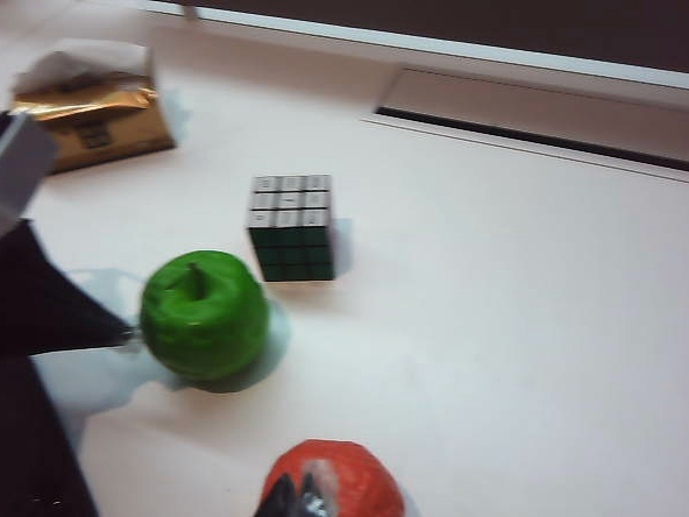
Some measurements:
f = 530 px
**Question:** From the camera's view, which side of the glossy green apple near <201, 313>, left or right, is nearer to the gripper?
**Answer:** right

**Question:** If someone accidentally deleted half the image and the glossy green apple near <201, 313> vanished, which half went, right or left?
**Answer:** left

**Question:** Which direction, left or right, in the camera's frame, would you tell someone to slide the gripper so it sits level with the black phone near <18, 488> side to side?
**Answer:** left

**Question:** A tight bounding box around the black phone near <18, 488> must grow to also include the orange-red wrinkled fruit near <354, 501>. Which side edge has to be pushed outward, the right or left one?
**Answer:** right

